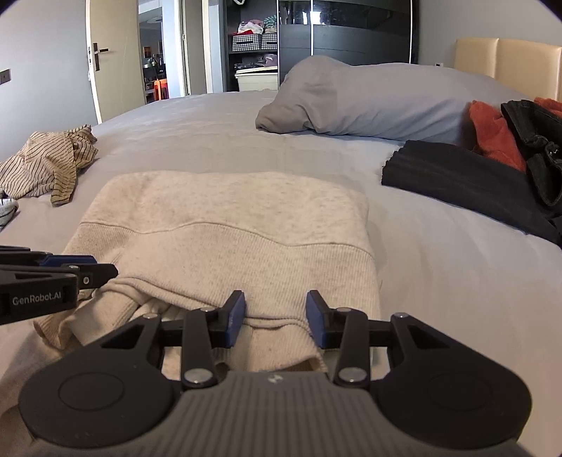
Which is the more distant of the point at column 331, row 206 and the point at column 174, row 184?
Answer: the point at column 174, row 184
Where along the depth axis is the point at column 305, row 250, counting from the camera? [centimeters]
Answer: ~16.3 centimeters
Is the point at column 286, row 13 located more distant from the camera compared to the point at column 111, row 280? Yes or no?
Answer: yes
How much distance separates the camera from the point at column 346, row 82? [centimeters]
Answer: ~56.2 centimeters
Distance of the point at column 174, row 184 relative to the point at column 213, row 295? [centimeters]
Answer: ~14.3 centimeters
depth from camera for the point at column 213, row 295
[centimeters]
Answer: ~14.3 centimeters
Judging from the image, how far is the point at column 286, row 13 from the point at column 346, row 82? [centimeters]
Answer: ~196.1 centimeters
